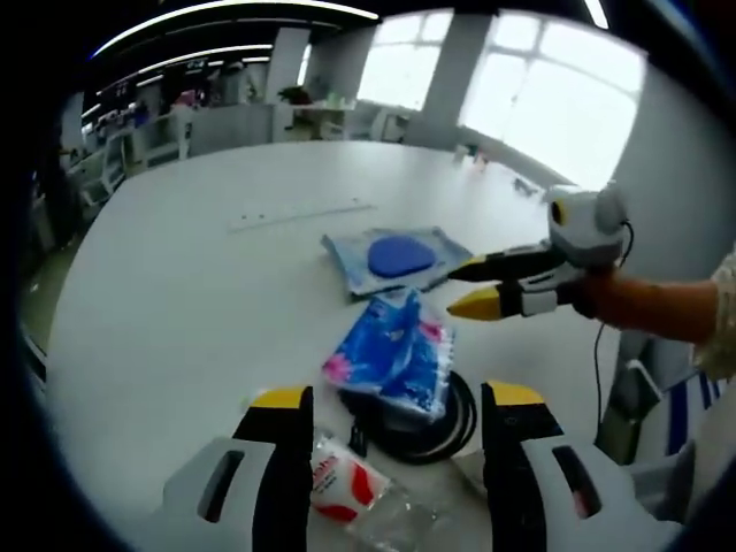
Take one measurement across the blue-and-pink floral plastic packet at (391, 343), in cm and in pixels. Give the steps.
Real span ~ 10.8 cm
Endpoints: (351, 329), (450, 365)
Span in the image = sqrt((450 - 351)**2 + (365 - 329)**2) = 105 px
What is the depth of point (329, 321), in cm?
26.3
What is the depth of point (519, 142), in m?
1.86
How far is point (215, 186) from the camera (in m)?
0.43
